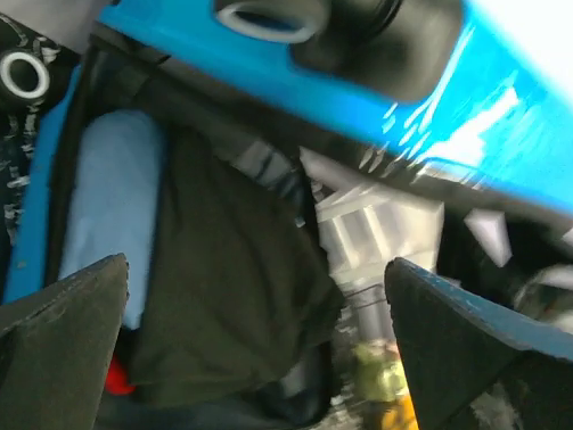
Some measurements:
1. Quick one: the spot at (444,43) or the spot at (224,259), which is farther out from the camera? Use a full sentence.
Ranking the spot at (224,259) and the spot at (444,43) by depth, the farther comes out as the spot at (224,259).
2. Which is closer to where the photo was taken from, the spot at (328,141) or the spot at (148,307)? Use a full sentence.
The nearer to the camera, of the spot at (328,141) and the spot at (148,307), is the spot at (328,141).
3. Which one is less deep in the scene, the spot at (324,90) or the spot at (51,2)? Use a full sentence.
Out of the spot at (324,90) and the spot at (51,2), closest to the camera is the spot at (324,90).
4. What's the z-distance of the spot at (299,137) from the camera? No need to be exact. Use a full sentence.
The distance between the camera and the spot at (299,137) comes out to 0.25 m.
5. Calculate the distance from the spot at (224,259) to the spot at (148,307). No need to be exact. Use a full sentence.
Taking depth into account, the spot at (224,259) and the spot at (148,307) are 0.09 m apart.
